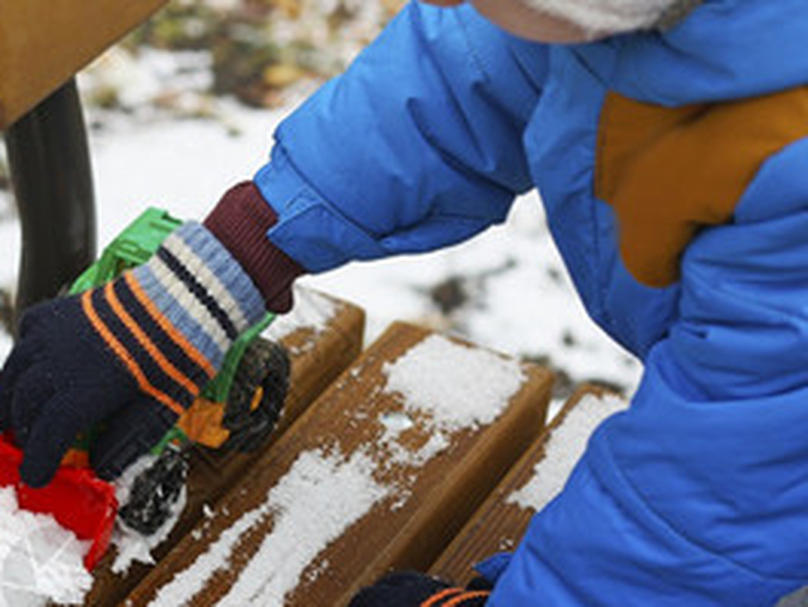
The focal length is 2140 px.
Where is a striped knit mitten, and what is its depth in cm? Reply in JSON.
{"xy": [123, 355], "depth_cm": 90.5}
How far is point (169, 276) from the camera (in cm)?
91.2
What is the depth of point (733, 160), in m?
0.78
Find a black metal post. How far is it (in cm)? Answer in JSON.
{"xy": [53, 196], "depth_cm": 111.4}
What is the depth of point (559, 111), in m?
0.84
